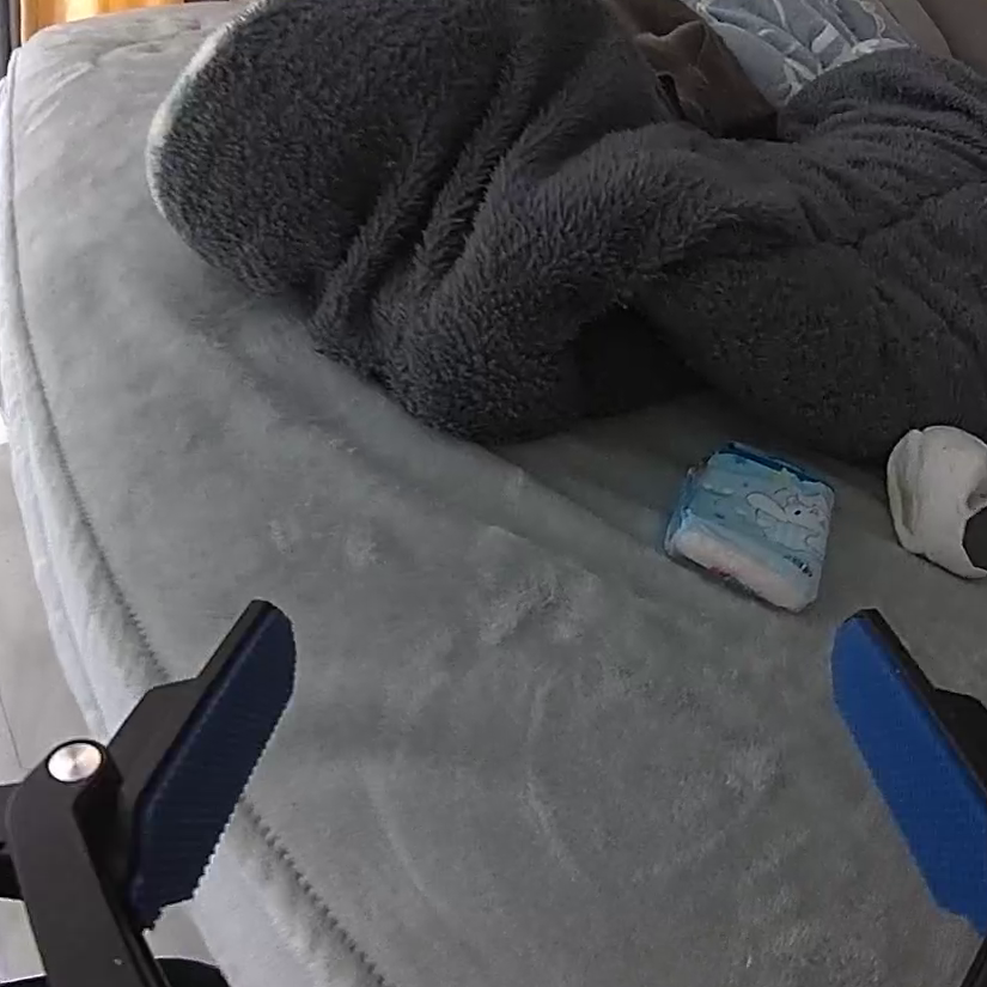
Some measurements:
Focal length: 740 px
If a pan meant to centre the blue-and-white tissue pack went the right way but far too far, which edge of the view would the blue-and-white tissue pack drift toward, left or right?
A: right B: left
B

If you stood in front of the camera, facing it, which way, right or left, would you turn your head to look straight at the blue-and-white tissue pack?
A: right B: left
B

